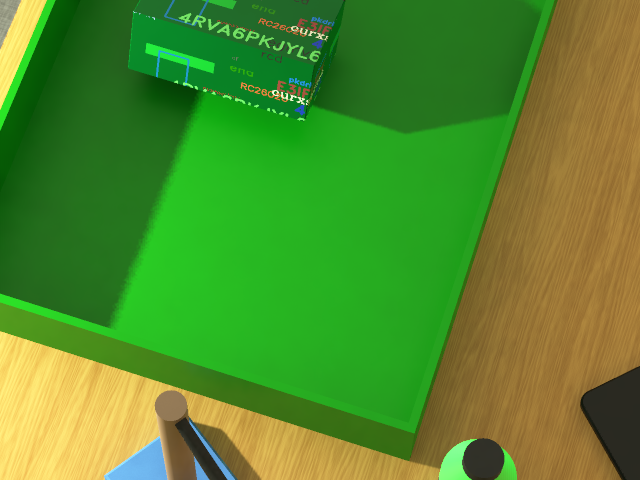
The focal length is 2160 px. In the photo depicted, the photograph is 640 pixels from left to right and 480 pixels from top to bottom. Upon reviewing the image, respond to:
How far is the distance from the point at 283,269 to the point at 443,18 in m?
0.272

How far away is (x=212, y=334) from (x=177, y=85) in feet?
0.748

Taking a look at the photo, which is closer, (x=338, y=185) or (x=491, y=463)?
(x=491, y=463)

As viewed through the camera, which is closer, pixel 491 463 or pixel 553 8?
pixel 491 463

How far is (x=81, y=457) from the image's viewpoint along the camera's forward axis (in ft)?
5.642

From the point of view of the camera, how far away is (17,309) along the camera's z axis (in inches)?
66.56

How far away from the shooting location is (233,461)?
172.0 cm

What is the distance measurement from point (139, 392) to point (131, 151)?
21.3cm

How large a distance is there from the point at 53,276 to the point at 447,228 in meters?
0.328

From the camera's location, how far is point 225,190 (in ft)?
5.926

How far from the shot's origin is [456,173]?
1.815 meters

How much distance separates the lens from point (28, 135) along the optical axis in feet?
5.979

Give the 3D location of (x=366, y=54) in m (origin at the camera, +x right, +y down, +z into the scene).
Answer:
(0.040, -0.160, 1.857)

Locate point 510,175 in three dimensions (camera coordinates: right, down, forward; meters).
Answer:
(0.161, -0.054, 1.819)

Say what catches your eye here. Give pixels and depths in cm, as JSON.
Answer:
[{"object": "box", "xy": [240, 48], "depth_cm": 175.7}]

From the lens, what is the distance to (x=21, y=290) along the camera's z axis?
1.769 m

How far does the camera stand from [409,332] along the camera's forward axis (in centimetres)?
176.1
